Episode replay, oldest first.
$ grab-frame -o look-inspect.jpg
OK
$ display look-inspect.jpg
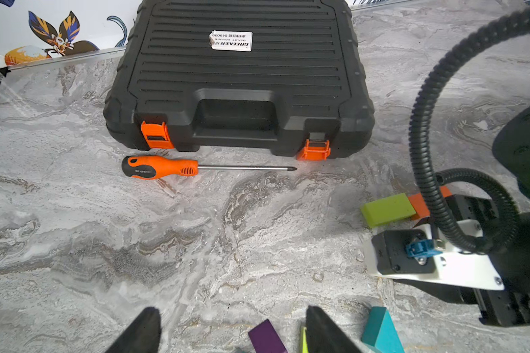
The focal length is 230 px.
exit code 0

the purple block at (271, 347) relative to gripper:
4.2 centimeters right, then 16.2 centimeters down, then 8.4 centimeters forward
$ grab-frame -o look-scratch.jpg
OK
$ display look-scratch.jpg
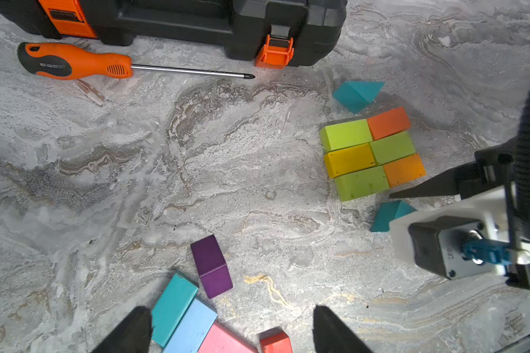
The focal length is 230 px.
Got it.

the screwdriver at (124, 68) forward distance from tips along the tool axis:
22.5 centimeters
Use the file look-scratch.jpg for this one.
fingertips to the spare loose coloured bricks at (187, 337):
4.6 centimeters left, then 13.5 centimeters down, then 7.8 centimeters forward
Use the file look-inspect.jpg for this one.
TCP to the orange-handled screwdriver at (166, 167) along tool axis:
24.8 centimeters
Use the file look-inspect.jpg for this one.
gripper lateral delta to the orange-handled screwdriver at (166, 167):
9.7 centimeters left
